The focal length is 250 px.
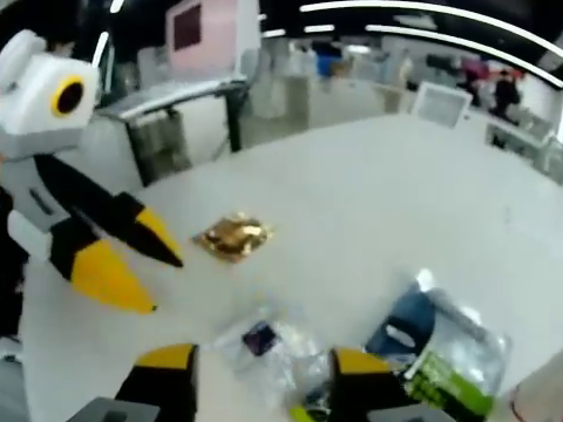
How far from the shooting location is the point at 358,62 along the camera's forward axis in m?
2.470

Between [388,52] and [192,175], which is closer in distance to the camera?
[192,175]

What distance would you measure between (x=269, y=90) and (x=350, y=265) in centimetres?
325.5

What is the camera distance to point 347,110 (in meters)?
2.369

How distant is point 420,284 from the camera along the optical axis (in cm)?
18.5

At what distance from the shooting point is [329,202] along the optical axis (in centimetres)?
29.9

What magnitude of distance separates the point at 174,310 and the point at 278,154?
330 mm

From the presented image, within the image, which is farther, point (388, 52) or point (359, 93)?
point (388, 52)

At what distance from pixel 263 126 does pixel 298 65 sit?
90.3 cm

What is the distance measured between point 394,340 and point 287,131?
9.246ft

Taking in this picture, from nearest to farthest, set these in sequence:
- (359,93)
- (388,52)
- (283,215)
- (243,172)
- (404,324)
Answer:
(404,324)
(283,215)
(243,172)
(359,93)
(388,52)

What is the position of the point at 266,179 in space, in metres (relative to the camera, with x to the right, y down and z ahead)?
(-0.020, -0.044, 0.352)

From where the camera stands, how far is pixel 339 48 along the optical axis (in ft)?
9.442

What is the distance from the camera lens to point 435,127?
724 millimetres

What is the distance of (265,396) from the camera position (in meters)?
0.118

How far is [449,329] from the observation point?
0.142 m

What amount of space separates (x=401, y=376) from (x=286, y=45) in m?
4.051

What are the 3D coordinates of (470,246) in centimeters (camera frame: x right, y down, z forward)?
(21.9, 3.5, 22.4)

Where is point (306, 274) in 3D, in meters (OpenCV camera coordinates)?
(0.022, 0.053, 0.203)

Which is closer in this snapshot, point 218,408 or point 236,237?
point 218,408

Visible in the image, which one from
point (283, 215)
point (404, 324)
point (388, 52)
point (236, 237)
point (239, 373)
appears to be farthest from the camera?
point (388, 52)

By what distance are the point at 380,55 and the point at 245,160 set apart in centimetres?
352.2

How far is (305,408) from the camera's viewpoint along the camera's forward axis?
0.110 meters
